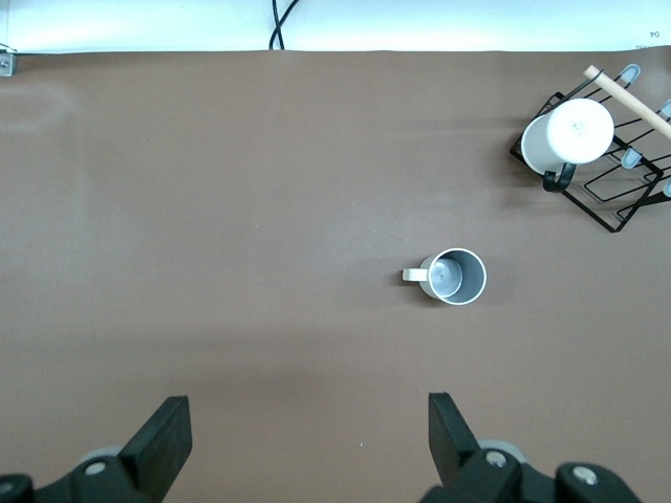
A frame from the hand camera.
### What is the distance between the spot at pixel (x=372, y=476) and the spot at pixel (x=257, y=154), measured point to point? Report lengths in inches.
22.2 inches.

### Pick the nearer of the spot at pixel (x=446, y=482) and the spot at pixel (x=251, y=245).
The spot at pixel (x=446, y=482).

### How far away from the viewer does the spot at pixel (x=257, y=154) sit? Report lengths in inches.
26.7 inches.

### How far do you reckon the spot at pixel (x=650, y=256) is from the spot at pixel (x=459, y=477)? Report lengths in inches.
29.8 inches.

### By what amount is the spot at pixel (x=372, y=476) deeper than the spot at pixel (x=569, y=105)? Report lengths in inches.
5.0 inches.

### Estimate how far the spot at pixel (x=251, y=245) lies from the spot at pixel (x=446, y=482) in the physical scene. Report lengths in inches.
23.1 inches.

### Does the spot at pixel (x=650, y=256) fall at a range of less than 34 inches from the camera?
Yes.

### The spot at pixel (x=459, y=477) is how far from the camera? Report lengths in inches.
3.9 inches.

